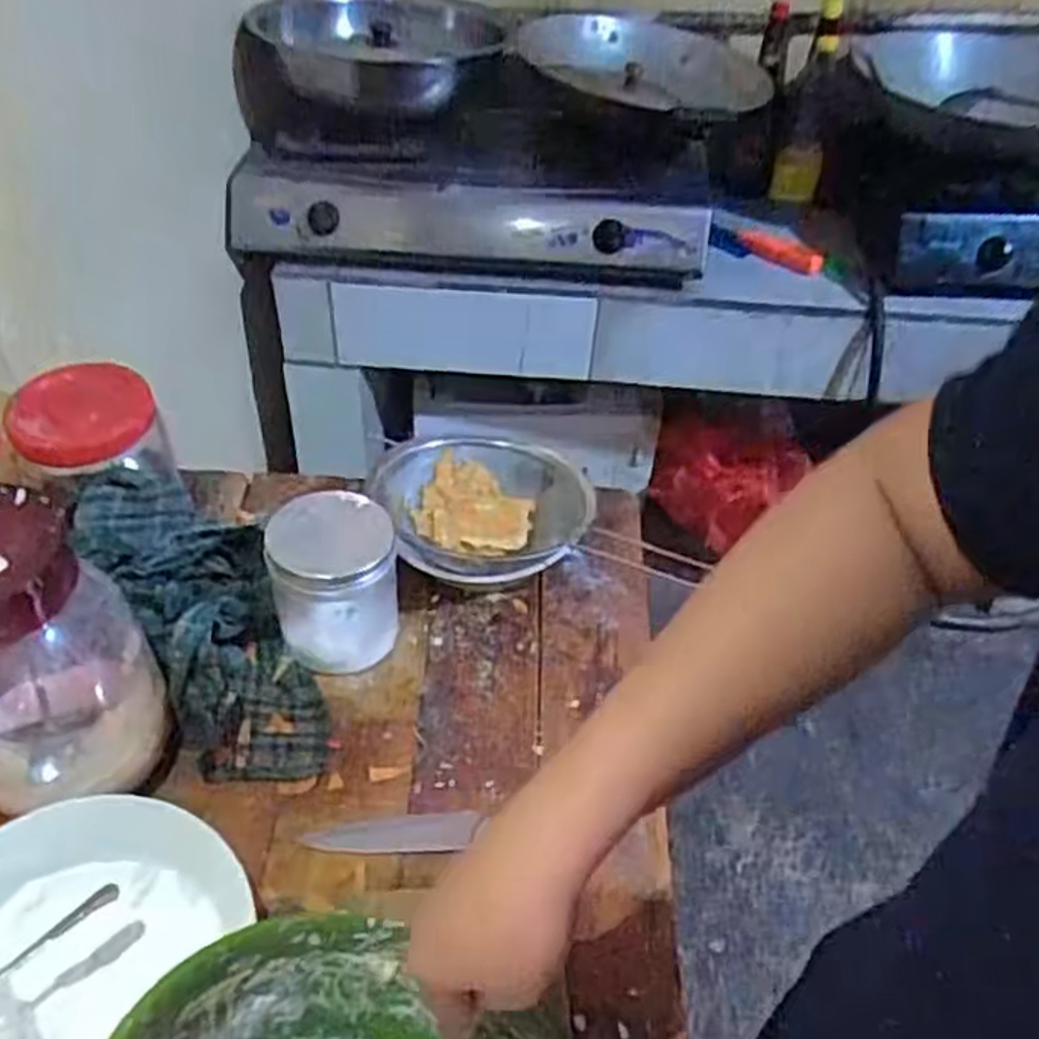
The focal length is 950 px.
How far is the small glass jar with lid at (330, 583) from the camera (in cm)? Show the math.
Edges: (330, 489), (330, 675)
Actual size ≈ 13.6 cm
Size in the image = 675 − 489 = 186 px
Depth = focal length × actual size ÷ size in the image = 950 × 13.6 ÷ 186 = 69.5 cm
